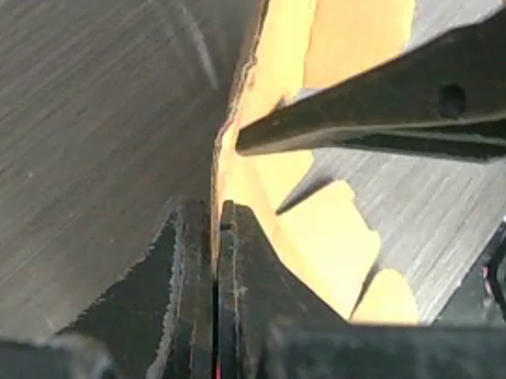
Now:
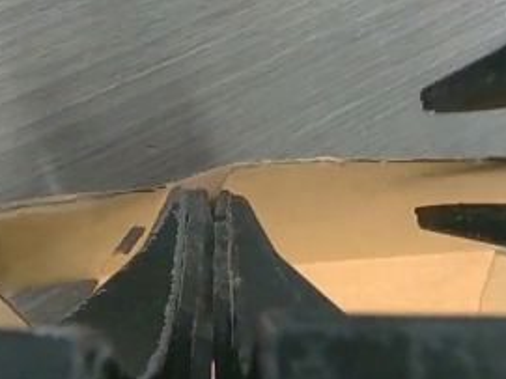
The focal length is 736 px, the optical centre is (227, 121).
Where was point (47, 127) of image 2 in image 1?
out of view
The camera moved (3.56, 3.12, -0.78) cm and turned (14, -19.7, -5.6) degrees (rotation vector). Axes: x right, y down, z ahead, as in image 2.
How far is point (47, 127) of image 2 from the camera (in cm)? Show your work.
Same point in image 1: out of view, so can't triangulate
Depth: about 28.8 cm
